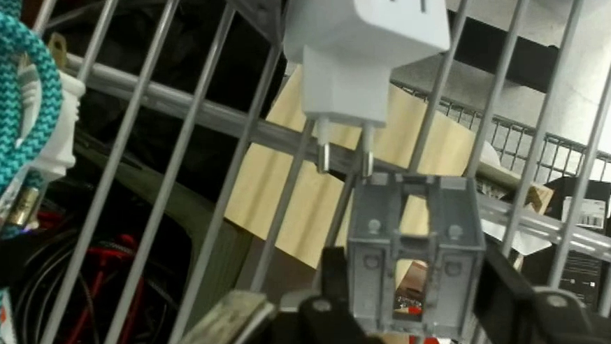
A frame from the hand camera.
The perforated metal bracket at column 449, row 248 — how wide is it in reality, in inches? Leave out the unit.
1.7

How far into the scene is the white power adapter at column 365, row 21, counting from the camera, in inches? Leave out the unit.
5.8

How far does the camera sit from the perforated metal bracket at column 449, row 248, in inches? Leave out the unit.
6.3

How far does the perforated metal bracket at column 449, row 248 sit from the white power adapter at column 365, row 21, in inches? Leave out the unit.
2.9

